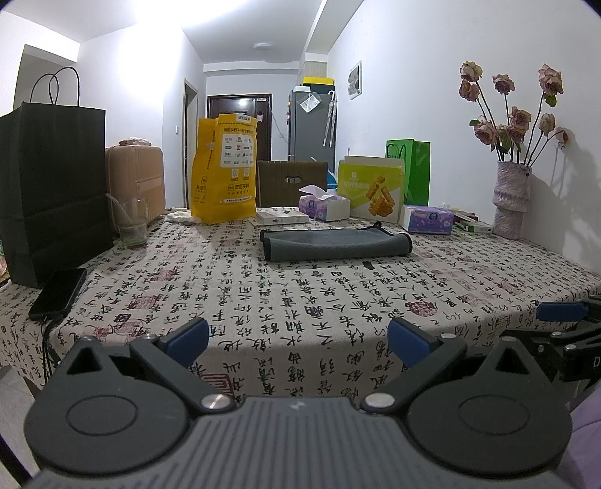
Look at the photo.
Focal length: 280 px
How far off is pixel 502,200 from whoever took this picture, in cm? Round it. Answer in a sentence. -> Pixel 502,200 sits 68 cm from the camera.
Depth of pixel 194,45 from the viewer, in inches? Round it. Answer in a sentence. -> The camera sees pixel 194,45 at a depth of 119 in.
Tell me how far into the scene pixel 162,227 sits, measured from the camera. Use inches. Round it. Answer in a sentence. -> The distance between the lens and pixel 162,227 is 28 in.
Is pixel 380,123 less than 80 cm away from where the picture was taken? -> No.
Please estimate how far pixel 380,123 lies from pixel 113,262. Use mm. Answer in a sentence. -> The 3D distance between pixel 380,123 and pixel 113,262 comes to 2010 mm.
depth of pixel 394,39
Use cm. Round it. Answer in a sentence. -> Pixel 394,39 appears at a camera distance of 142 cm.
